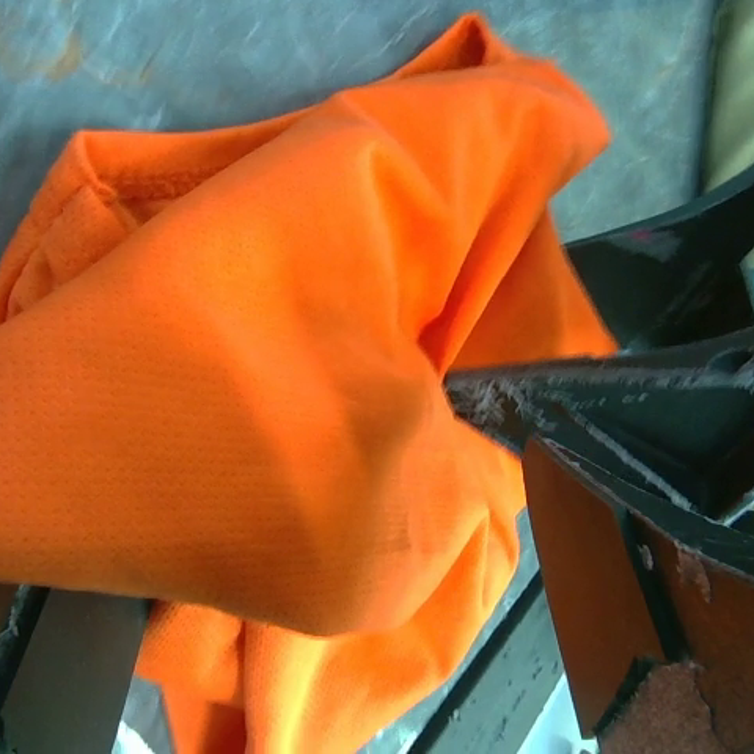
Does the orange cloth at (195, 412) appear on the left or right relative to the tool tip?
Left, judging by the image.
